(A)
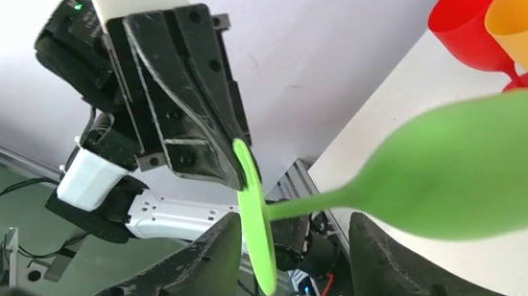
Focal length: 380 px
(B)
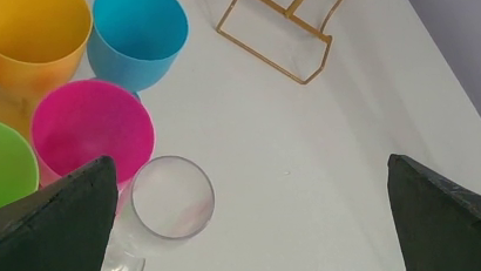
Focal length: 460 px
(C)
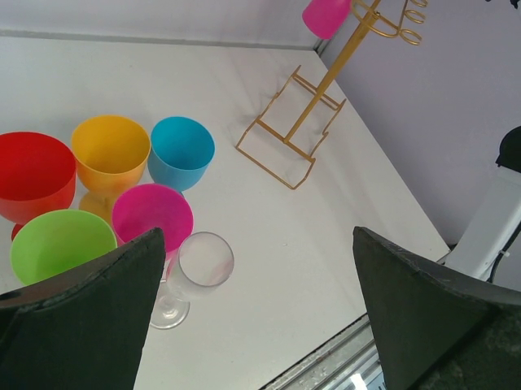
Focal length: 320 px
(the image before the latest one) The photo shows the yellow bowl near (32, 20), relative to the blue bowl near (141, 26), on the left.
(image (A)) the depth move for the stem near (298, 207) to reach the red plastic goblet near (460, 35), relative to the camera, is farther
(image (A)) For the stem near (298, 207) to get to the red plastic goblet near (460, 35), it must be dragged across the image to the right.
